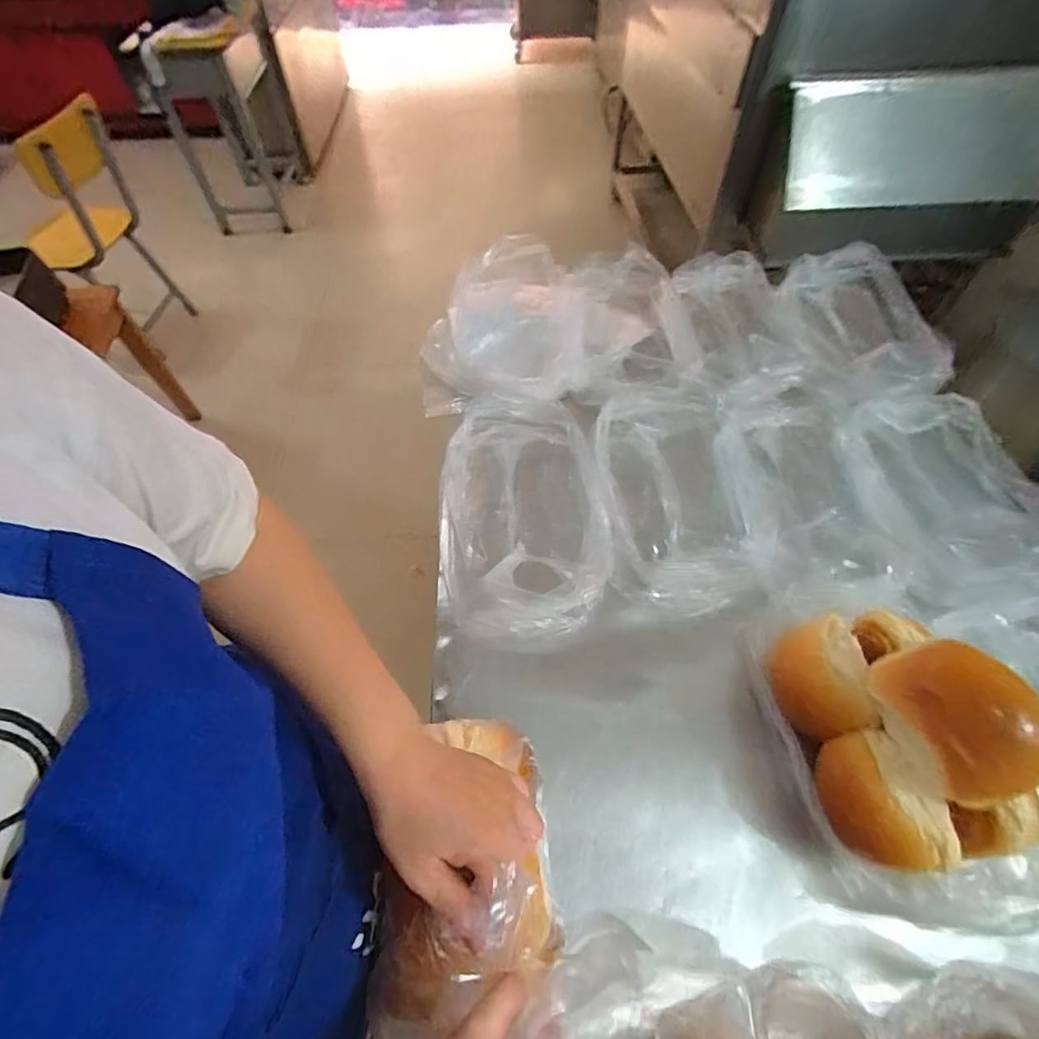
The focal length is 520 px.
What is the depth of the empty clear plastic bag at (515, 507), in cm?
69.4
